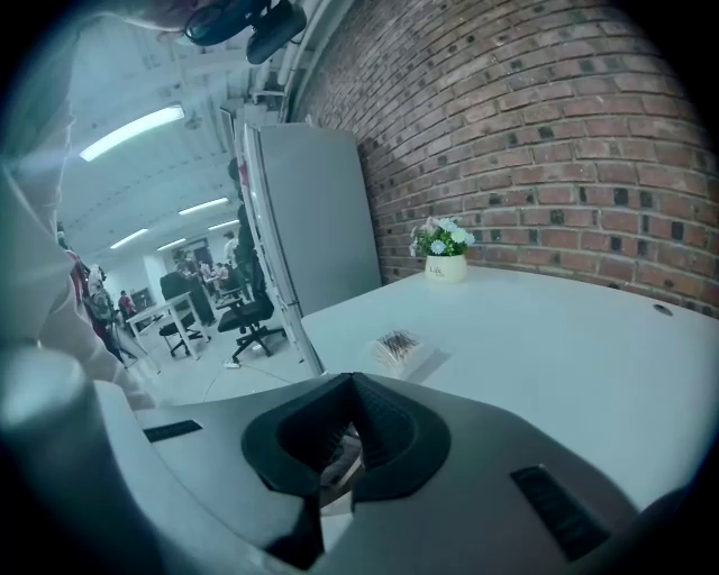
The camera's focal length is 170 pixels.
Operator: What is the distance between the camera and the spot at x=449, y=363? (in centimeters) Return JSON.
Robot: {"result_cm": 19.8}
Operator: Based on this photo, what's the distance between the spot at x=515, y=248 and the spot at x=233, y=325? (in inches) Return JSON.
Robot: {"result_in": 76.7}
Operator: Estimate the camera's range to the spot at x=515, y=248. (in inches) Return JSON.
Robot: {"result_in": 16.2}
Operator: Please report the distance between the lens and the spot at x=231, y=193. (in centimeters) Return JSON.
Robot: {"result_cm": 290.1}
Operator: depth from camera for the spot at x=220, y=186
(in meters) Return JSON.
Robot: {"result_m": 2.678}
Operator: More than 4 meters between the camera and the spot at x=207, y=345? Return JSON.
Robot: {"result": false}
